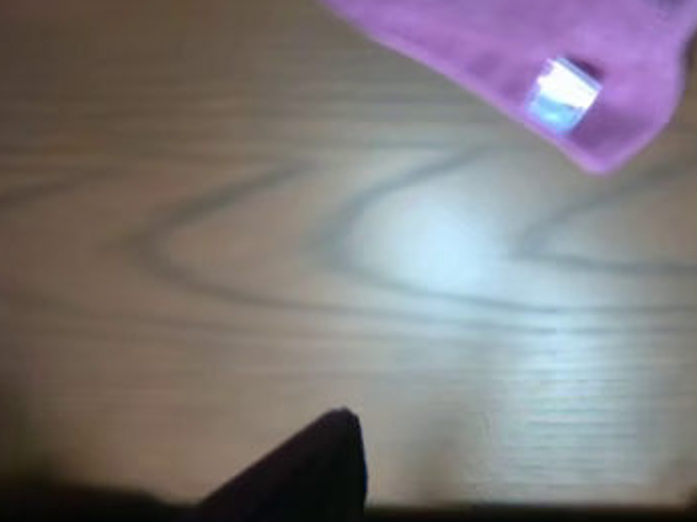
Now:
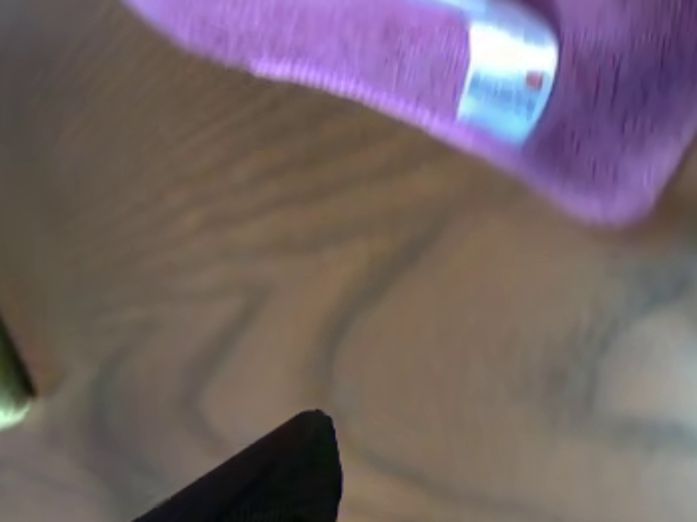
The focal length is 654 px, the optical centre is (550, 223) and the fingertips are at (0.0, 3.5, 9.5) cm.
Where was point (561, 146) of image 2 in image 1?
[584, 136]
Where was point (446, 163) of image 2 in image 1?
[502, 124]
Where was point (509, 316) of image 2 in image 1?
[511, 203]
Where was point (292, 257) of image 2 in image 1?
[345, 149]
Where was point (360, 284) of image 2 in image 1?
[403, 173]
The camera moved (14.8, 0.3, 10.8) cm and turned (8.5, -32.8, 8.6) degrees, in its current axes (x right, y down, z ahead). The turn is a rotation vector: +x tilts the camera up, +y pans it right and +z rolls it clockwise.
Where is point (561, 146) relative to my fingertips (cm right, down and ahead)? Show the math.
Match in image 1: (584, 136)
Lens distortion: small
Without the rotation = (584, 136) rotated by (-8.5, 32.8, -8.6) degrees = (1007, 190)
Shift in x = 1007 - 561 = 446 px
Pixels from centre = 1007 - 550 = 457 px
Depth = (focal length * move right - pixels from centre * move ahead) / shift = (654 * 14.8 - 457 * 10.8) / 446 = (9679.2 - 4935.6) / 446 = 4743.6 / 446 = 10.6 cm
Right of the camera = (x - centre x) * depth / focal length = (561 - 550) * 10.6 / 654 = 0.2 cm
Down from the camera = (y - centre y) * depth / focal length = (146 - 223) * 10.6 / 654 = -1.2 cm
Offset = (right, down, depth) - fingertips = (0.2, -1.2, 10.6) - (0.0, 3.5, 9.5) = (0.2, -4.7, 1.1) cm
Between the fingers? no
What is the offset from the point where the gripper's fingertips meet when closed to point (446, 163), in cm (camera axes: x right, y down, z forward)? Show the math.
Match in image 1: (502, 124)
Lens distortion: small
Without the rotation = (502, 124) rotated by (-8.5, 32.8, -8.6) degrees = (895, 196)
Shift in x = 895 - 446 = 449 px
Pixels from centre = 895 - 550 = 345 px
Depth = (focal length * move right - pixels from centre * move ahead) / shift = (654 * 14.8 - 345 * 10.8) / 449 = (9679.2 - 3726) / 449 = 5953.2 / 449 = 13.3 cm
Right of the camera = (x - centre x) * depth / focal length = (446 - 550) * 13.3 / 654 = -2.1 cm
Down from the camera = (y - centre y) * depth / focal length = (163 - 223) * 13.3 / 654 = -1.2 cm
Offset = (right, down, depth) - fingertips = (-2.1, -1.2, 13.3) - (0.0, 3.5, 9.5) = (-2.1, -4.7, 3.8) cm
Between the fingers? no
